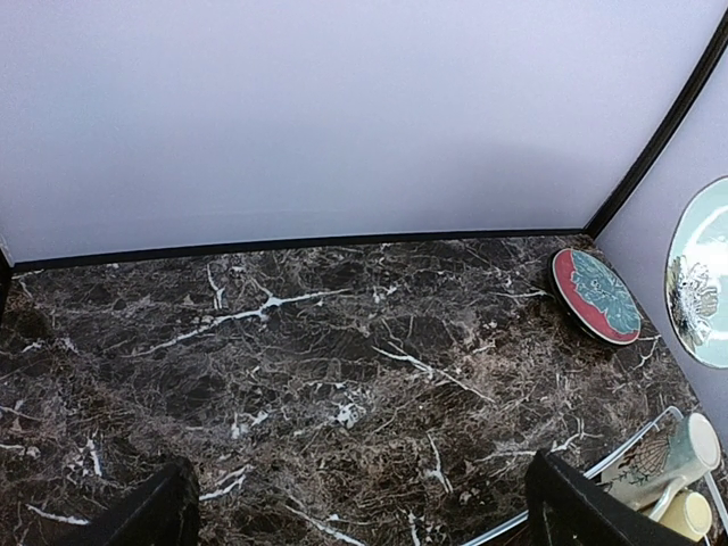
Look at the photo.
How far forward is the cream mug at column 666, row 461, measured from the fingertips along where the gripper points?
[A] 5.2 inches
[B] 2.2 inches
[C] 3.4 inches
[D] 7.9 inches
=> [A]
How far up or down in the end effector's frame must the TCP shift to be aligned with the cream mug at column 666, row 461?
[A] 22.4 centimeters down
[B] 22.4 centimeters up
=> [A]
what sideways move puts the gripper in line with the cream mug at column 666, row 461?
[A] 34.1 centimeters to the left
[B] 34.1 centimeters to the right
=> [B]
